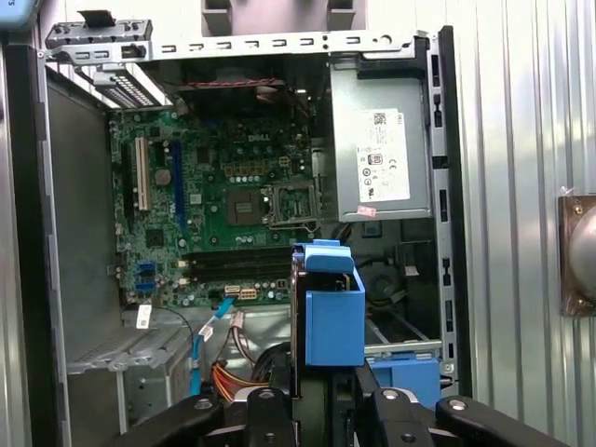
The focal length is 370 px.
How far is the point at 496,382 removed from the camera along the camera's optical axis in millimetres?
477

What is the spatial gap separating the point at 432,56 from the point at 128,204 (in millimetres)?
362

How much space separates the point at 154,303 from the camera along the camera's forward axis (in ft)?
1.47

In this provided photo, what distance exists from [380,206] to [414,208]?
0.097ft

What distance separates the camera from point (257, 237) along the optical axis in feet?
1.47

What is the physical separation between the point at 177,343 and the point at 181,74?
0.842ft

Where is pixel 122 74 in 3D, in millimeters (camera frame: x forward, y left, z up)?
(346, 166, 146)

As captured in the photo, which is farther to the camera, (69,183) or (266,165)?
(266,165)

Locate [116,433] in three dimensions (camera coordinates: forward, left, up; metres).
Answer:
(0.413, 0.205, -0.232)

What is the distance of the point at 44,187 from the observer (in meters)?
0.29

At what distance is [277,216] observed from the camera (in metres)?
0.44

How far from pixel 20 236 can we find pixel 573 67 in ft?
2.12

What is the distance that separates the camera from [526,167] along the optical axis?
1.558 feet

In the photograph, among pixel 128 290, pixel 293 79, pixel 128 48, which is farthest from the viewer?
pixel 128 290

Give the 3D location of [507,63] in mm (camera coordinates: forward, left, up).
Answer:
(472, -271, 214)

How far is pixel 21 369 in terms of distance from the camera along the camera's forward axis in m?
0.46

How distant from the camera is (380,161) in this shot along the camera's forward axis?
1.021 feet

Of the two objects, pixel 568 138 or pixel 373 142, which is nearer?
pixel 373 142

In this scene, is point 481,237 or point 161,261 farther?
point 481,237

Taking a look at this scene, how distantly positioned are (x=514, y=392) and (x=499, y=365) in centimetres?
4.1

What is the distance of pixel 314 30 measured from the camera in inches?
18.11

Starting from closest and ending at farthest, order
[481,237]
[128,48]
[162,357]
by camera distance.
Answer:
[128,48] → [162,357] → [481,237]

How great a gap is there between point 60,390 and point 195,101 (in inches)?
10.65
